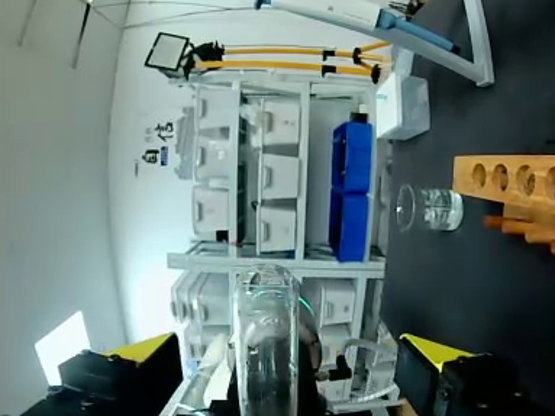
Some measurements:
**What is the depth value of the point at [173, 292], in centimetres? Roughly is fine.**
It's about 197 cm away.

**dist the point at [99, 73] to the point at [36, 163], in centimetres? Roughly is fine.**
Roughly 101 cm.

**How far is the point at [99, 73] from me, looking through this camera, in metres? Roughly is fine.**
I'd estimate 2.11 m.

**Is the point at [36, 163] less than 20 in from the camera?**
no

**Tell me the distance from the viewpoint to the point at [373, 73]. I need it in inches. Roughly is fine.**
I'd estimate 62 in.

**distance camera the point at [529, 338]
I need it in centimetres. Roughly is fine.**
Roughly 20 cm.

